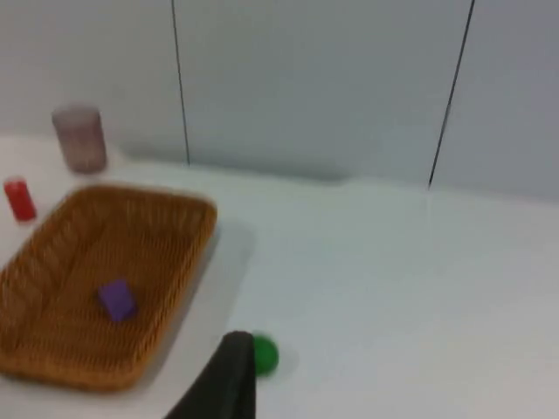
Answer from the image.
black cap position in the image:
not in view
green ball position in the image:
(264, 354)
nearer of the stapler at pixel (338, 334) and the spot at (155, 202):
no stapler visible
